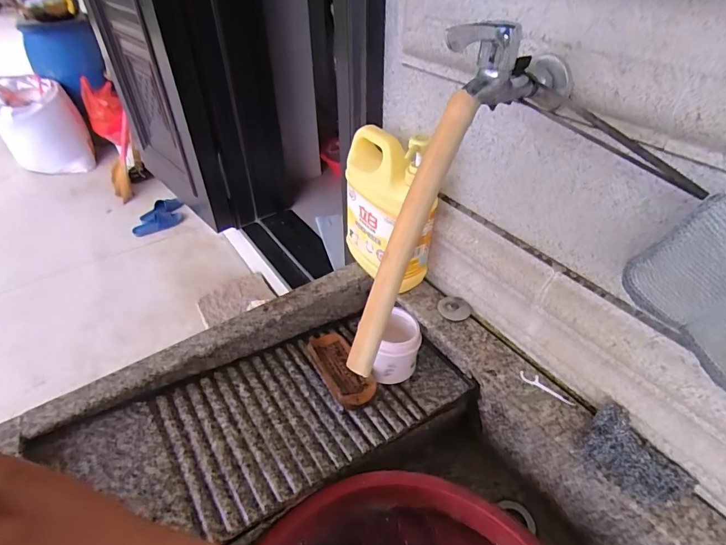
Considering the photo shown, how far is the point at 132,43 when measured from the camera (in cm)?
138.5

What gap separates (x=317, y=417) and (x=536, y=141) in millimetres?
436

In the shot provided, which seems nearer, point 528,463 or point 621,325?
point 621,325

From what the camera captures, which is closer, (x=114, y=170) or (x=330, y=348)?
(x=330, y=348)

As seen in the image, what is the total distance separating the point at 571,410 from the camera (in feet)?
1.634

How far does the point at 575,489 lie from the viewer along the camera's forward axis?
55.1 centimetres

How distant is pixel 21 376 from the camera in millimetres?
1658

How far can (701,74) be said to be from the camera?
0.939 feet

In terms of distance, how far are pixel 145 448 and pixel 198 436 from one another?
0.199 ft

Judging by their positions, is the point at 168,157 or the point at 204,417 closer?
the point at 204,417

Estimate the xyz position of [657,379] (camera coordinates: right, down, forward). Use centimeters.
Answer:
(27.9, 10.1, 40.2)

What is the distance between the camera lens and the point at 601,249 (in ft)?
1.370

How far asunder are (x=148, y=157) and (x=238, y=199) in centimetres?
56.5

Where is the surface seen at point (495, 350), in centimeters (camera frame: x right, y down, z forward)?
(17.8, 10.5, 56.7)

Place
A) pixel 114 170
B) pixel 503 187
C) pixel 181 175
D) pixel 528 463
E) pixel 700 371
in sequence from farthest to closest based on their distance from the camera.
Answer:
1. pixel 114 170
2. pixel 181 175
3. pixel 528 463
4. pixel 503 187
5. pixel 700 371

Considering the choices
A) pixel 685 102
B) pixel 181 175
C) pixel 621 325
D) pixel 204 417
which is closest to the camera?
pixel 685 102

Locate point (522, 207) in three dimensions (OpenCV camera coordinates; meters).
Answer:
(0.182, -0.075, 0.480)

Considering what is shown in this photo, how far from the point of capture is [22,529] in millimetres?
280

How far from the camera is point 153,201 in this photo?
2206 millimetres

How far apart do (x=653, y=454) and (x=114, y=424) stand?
0.615 metres

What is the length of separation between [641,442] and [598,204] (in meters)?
0.251

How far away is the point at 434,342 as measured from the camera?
700mm

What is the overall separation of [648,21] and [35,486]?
0.555 meters
